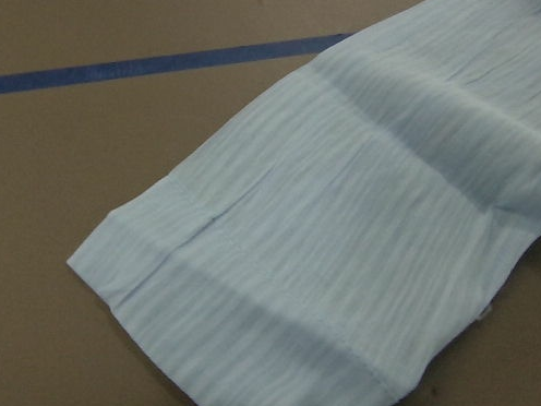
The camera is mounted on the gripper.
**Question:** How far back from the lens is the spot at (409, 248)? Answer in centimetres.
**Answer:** The depth is 19.8cm.

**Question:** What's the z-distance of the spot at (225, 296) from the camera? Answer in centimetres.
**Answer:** Roughly 17.6cm from the viewpoint.

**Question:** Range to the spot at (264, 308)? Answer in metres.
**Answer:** 0.175m.

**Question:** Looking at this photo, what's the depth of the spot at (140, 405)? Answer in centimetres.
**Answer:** I'd say 15.9cm.

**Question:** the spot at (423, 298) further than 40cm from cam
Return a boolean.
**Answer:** false

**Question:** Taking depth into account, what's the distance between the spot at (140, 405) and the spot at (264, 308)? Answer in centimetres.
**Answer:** Looks like 5.0cm.

